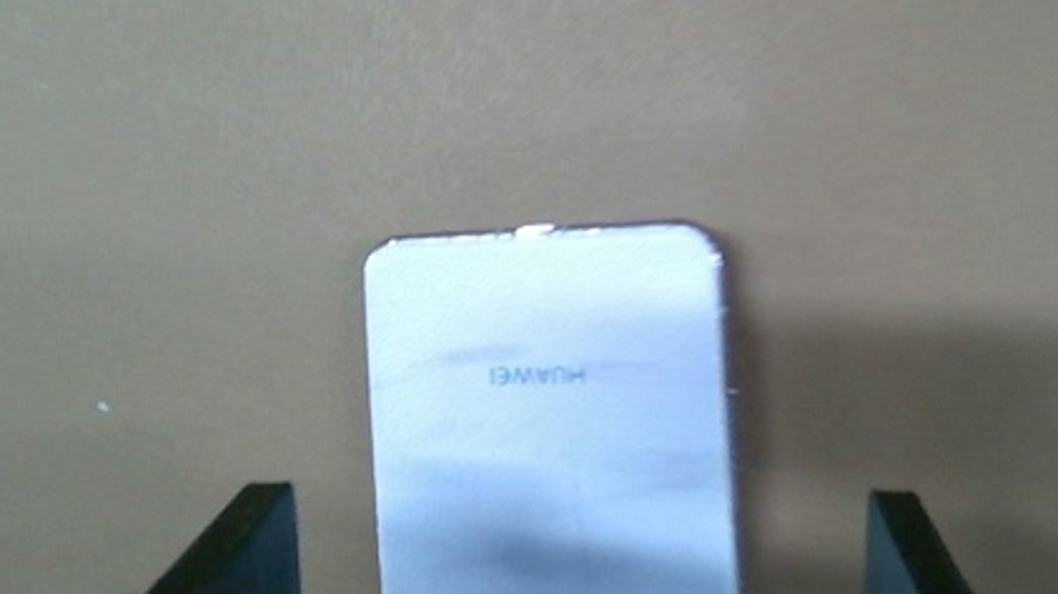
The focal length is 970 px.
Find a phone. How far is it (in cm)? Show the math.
Pixel: (552, 434)
Opposite edges: (375, 451), (730, 433)
Size in pixels = √((730 − 375)² + (451 − 433)²) = 355 px
True size ≈ 7.2 cm
Distance from the camera = focal length × true size / size in pixels = 970 × 7.2 / 355 = 19.7 cm
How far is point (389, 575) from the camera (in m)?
0.196
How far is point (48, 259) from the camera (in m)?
0.223
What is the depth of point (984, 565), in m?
0.201
